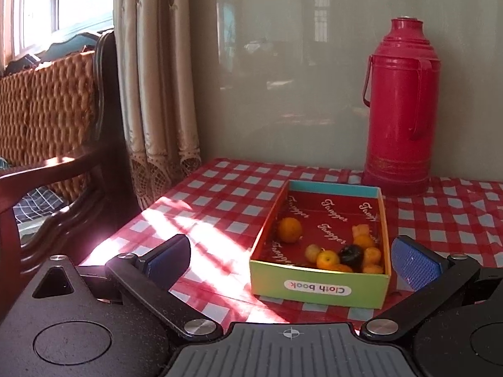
Imagine a barrier running down the right edge of the frame. Which would be nearer to it sideways, the tall red flask or the small orange seen at column 290, row 229?
the tall red flask
Once the image is turned upside down by a half-turn rotation, is the small orange seen at column 290, row 229 on the left or right of the tall red flask?
right
If this photo were flipped top-to-bottom, on which side of centre would the box seen at column 327, row 210 be: left or right?
right
